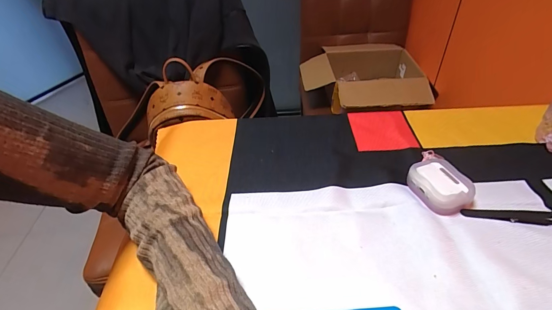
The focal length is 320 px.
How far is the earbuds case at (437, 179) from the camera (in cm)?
36.3
